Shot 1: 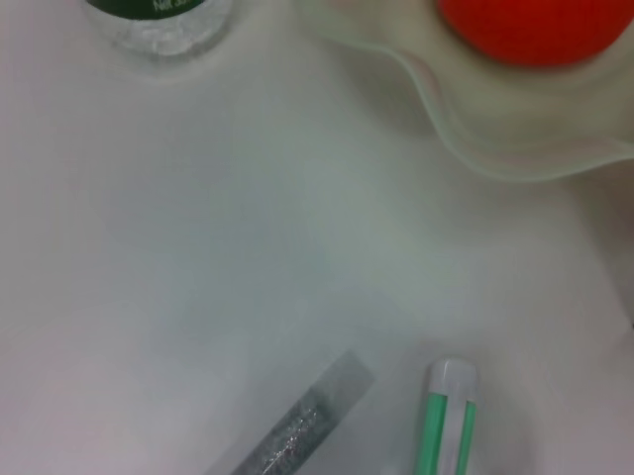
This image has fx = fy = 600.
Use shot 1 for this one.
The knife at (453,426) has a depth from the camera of 18.9 centimetres.
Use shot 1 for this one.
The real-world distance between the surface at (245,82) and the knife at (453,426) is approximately 14.3 centimetres.
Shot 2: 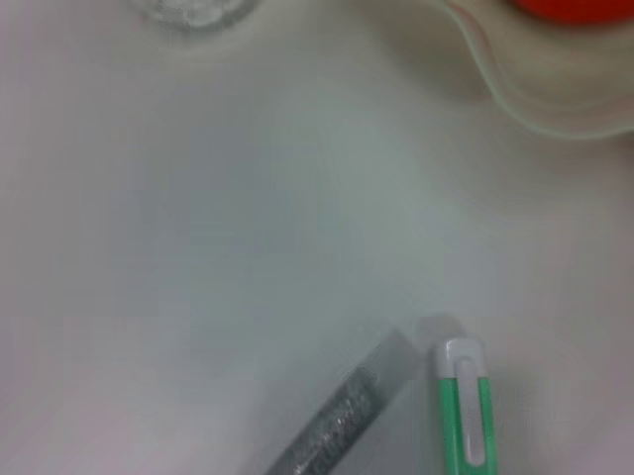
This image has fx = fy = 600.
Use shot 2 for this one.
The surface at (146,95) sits 21.5 centimetres from the camera.
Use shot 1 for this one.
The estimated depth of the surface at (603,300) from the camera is 21.5 centimetres.
